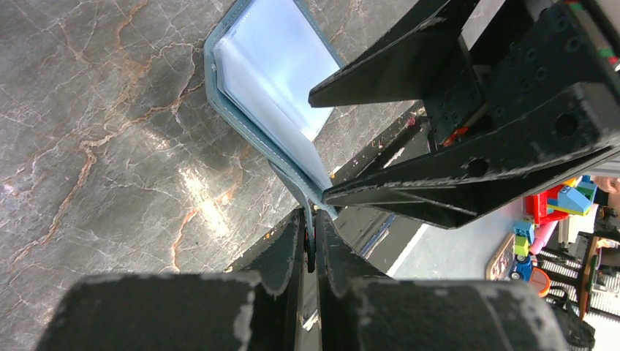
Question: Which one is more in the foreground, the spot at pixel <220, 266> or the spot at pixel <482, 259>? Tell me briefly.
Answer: Should be the spot at pixel <220, 266>.

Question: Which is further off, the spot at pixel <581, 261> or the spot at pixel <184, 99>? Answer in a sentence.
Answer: My answer is the spot at pixel <581, 261>.

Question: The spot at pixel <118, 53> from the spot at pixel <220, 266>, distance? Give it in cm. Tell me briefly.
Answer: Close to 14.1 cm.

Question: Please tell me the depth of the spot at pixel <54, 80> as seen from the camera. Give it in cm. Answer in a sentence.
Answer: The camera is 14.3 cm from the spot at pixel <54, 80>.

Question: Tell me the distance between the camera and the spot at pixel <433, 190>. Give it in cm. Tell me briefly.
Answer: Roughly 16.1 cm from the viewpoint.

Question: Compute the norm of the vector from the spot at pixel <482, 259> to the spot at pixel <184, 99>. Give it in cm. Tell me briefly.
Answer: Around 60.3 cm.

